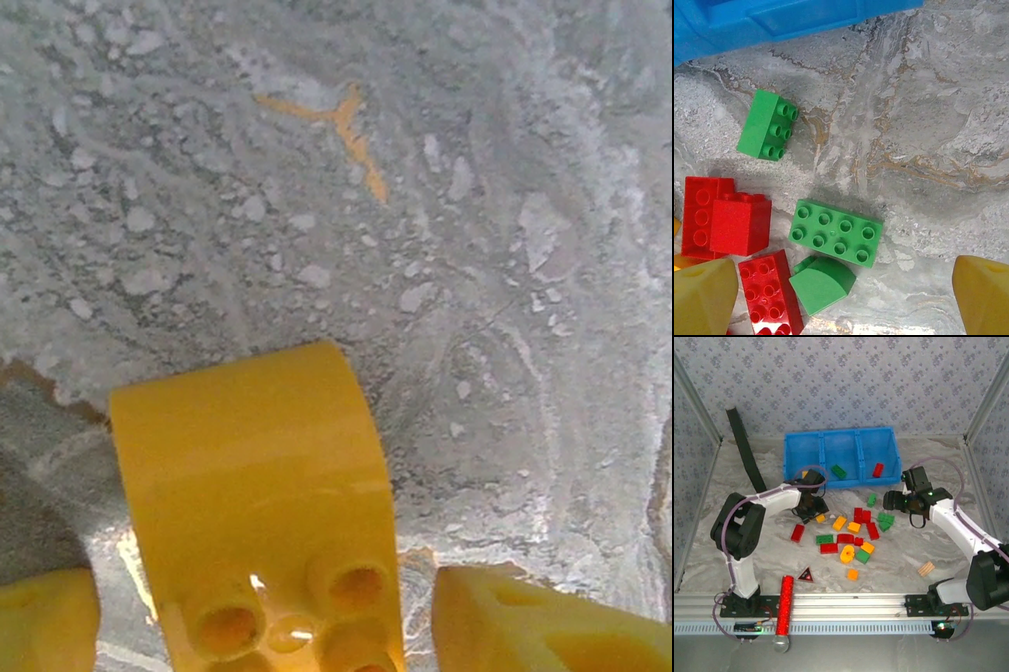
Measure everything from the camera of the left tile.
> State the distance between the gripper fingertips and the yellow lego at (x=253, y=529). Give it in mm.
27 millimetres
